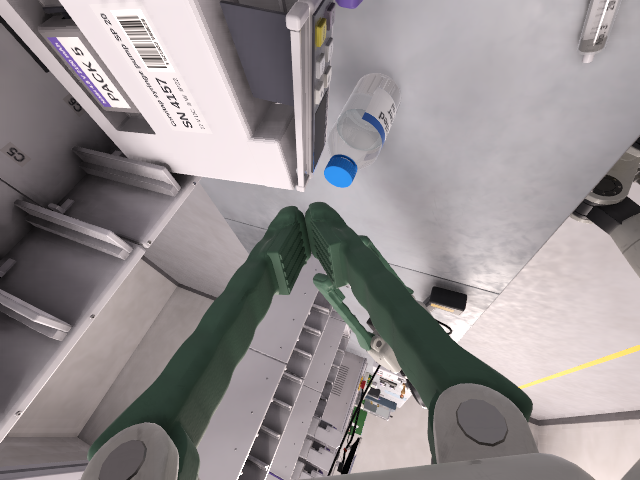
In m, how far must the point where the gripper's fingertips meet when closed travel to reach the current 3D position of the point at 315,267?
0.73

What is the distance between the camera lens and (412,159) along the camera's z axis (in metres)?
0.54

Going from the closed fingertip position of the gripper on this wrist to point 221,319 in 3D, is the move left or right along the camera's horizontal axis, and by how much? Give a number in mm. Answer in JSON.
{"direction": "left", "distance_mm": 27}

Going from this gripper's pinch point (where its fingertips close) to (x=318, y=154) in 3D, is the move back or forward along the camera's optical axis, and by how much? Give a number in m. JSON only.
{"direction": "forward", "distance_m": 0.096}

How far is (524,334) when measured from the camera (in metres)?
2.58

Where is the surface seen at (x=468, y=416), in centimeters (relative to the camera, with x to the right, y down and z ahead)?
(3.1, 3.6, 6.4)

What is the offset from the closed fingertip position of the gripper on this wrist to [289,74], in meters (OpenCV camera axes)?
(-0.013, -0.100, 0.024)

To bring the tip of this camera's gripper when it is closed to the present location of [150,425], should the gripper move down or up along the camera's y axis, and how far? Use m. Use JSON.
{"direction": "down", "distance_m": 0.050}

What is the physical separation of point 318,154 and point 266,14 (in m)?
0.12

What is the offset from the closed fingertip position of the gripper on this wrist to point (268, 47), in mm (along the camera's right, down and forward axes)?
(-25, -111, 12)

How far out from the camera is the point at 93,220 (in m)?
0.32

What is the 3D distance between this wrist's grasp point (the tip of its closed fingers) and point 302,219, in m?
0.01

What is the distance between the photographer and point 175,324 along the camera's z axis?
257.38 inches

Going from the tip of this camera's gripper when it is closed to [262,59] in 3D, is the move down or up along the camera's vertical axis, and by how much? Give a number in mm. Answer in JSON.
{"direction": "up", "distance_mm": 108}

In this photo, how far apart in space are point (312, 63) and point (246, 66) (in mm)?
47

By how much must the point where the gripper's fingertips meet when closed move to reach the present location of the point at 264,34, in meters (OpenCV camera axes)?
(-0.026, -0.115, 0.006)

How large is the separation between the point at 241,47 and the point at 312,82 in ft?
0.16

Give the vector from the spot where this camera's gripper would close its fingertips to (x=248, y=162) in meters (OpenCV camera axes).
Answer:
(-0.054, -0.060, 0.087)

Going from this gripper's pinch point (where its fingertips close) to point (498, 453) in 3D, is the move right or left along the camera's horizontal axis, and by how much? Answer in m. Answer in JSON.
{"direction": "right", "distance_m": 0.040}

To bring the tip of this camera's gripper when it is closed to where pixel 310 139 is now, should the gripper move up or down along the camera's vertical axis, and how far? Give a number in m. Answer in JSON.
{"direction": "up", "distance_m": 0.072}
